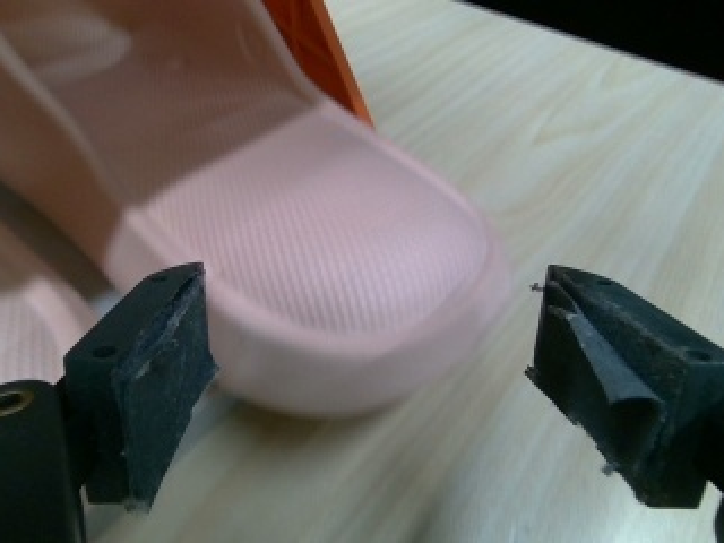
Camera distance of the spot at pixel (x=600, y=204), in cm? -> 21 centimeters, roughly.
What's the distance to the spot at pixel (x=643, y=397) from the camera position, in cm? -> Roughly 7 centimeters from the viewpoint.
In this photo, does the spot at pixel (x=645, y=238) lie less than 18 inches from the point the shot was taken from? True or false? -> True
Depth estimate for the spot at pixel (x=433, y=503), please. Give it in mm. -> 122 millimeters, roughly.
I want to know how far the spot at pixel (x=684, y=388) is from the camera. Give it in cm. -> Estimated at 7 centimeters.
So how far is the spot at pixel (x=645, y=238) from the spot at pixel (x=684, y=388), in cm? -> Close to 15 centimeters.
